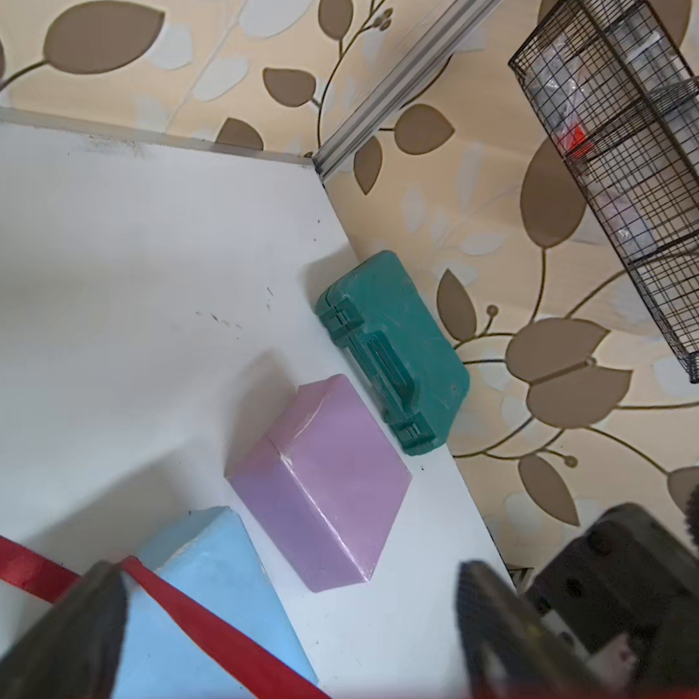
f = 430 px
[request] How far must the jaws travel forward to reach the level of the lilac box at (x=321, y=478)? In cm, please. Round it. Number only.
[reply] 22
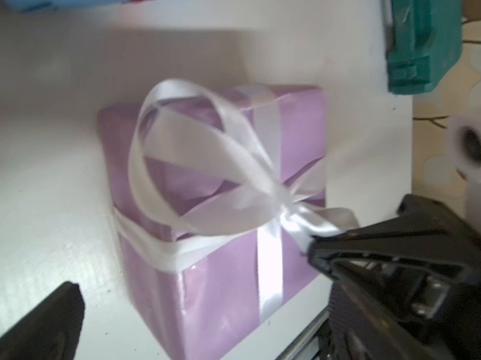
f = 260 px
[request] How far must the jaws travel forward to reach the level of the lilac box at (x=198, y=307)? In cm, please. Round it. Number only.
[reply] 2
